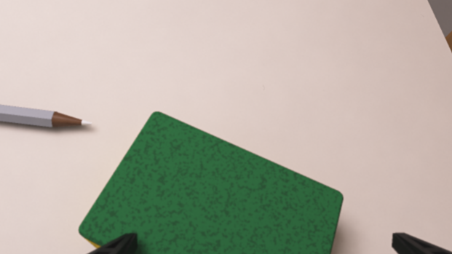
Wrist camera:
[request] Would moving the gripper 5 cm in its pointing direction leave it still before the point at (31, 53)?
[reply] yes
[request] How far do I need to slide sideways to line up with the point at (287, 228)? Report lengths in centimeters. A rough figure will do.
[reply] 1 to the right
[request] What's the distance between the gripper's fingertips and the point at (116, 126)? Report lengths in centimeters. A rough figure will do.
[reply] 10
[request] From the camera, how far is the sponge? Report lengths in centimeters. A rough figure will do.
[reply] 13
